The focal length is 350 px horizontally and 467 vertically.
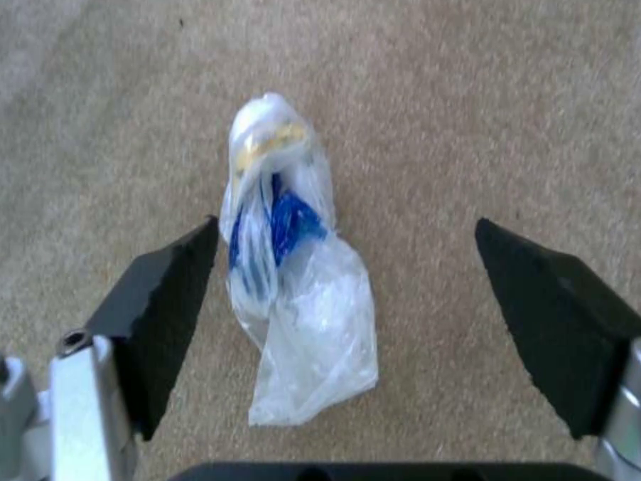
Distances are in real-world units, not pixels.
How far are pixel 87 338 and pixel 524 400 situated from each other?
229 millimetres

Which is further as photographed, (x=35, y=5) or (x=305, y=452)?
(x=35, y=5)

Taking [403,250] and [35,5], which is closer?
[403,250]

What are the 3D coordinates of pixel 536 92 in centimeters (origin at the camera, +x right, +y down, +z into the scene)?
(16.8, -8.6, 26.5)

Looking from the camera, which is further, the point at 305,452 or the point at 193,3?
the point at 193,3

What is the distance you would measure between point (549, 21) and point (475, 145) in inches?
4.45

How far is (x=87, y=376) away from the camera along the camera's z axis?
0.223 ft

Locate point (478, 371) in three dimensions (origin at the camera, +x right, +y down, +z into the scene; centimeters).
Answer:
(9.9, 6.1, 21.6)

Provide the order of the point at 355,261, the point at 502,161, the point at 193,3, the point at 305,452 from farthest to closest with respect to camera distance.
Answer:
the point at 193,3
the point at 502,161
the point at 305,452
the point at 355,261

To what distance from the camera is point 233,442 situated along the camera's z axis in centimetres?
21.4

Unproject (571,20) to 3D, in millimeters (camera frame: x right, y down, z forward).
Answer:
(207, -135, 281)

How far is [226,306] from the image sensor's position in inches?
9.31

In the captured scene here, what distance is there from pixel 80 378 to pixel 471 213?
0.777 ft

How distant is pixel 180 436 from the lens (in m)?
0.22

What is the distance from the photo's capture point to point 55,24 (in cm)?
31.4

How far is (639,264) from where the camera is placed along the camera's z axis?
227mm

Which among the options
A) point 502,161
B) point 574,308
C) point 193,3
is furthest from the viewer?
point 193,3

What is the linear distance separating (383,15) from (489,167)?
0.13 metres

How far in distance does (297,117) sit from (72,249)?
187 mm

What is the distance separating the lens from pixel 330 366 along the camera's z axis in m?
0.17

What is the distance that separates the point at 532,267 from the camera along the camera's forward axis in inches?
3.82

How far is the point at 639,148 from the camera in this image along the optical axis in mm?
248

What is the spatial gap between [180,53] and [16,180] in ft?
0.50
